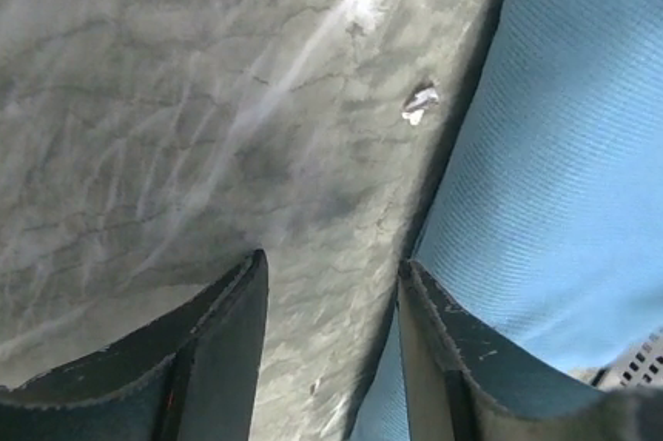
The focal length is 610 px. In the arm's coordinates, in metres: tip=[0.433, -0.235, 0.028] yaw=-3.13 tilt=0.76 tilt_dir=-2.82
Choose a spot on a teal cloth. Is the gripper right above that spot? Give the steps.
Teal cloth: pixel (629, 136)
Spot straight below the gripper: (297, 240)
Offset right in the image: about 0.073 m
Offset up in the image: about 0.023 m
Image right, in the arm's axes = (cos(yaw), sin(yaw)) = (cos(-3.13), sin(-3.13)) = (-1.000, -0.012)
Image up, in the arm's axes = (-sin(yaw), cos(yaw)) = (0.012, -1.000)
Move = offset right * image right + offset up * image up = 0.073 * (-1.000, -0.012) + 0.023 * (0.012, -1.000) = (-0.073, -0.024) m
Target = tip + move = (0.433, -0.235) + (-0.073, -0.024) = (0.360, -0.259) m
Distance to move = sqrt((-0.073)^2 + (-0.024)^2) = 0.077 m
Lined up (within 0.02 m)? 0.077 >= 0.02, so no
